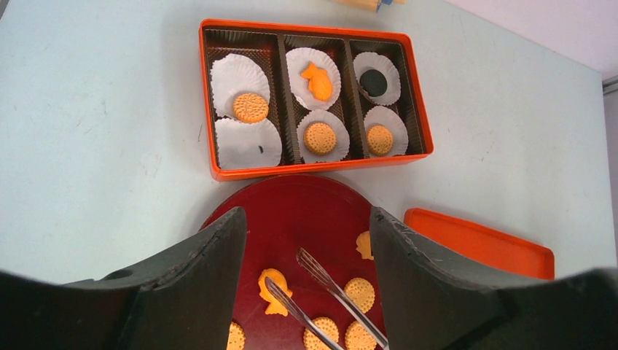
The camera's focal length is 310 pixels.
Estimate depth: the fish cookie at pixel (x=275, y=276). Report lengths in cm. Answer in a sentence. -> The fish cookie at pixel (x=275, y=276) lies at roughly 40.3 cm from the camera.
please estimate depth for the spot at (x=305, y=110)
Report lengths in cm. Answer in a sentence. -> The z-distance from the camera to the spot at (x=305, y=110) is 46.9 cm.
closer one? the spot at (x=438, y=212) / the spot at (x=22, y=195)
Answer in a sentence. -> Comparing how far the spot at (x=438, y=212) and the spot at (x=22, y=195) are from the camera, the nearer is the spot at (x=22, y=195).
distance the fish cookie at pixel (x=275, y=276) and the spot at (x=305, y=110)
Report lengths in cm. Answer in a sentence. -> The vector from the fish cookie at pixel (x=275, y=276) to the spot at (x=305, y=110) has a length of 24.0 cm.
